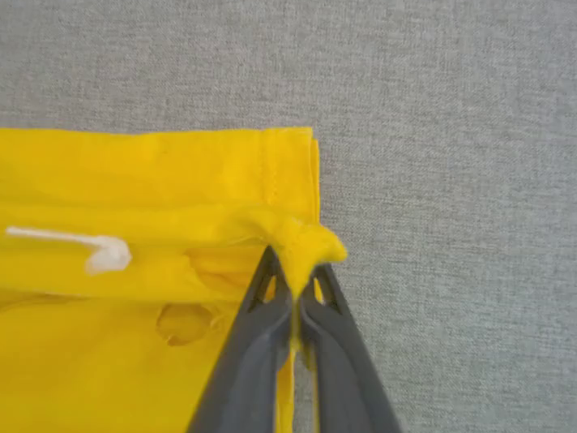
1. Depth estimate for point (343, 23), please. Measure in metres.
~0.154 metres.
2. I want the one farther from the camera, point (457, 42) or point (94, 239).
Point (457, 42).
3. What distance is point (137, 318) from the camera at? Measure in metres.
~0.136 metres.
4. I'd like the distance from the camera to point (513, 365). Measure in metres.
~0.141 metres.
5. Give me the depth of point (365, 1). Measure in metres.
~0.154 metres.
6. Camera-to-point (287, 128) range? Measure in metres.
~0.146 metres.
